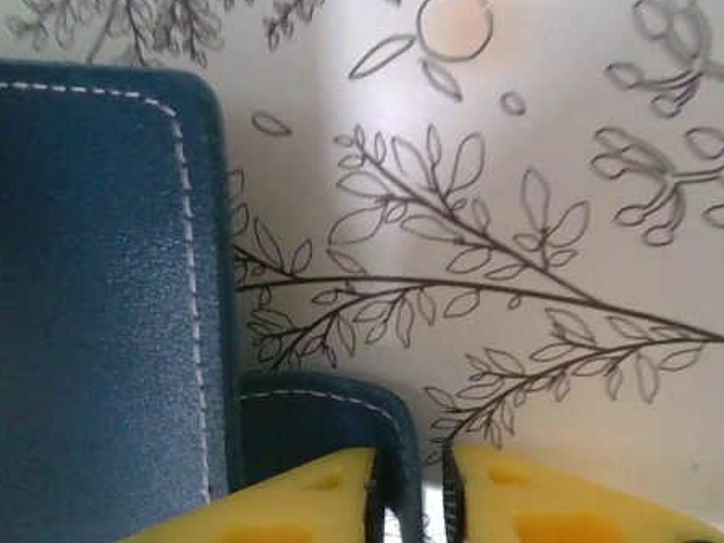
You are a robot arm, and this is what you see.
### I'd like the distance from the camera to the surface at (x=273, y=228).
Relative to the camera, the surface at (x=273, y=228) sits at a depth of 91 millimetres.

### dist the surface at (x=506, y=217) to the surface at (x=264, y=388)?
The distance of the surface at (x=506, y=217) from the surface at (x=264, y=388) is about 45 millimetres.

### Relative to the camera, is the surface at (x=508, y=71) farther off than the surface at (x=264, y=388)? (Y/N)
N

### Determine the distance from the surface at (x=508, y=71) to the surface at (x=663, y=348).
Between the surface at (x=508, y=71) and the surface at (x=663, y=348), the distance is 40 millimetres.

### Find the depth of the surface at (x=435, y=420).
The distance from the camera to the surface at (x=435, y=420) is 94 millimetres.

